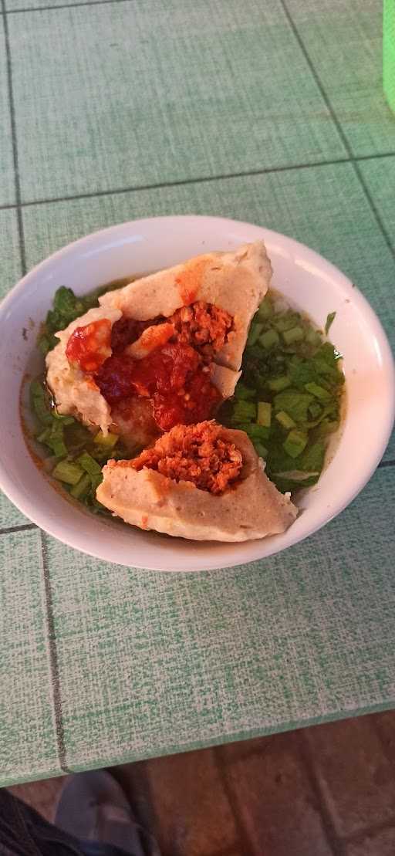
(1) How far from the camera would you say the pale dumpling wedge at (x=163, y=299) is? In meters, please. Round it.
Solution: 0.33 m
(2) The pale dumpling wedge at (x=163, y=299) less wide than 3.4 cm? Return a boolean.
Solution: false
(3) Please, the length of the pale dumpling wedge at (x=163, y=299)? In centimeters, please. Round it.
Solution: 10 cm
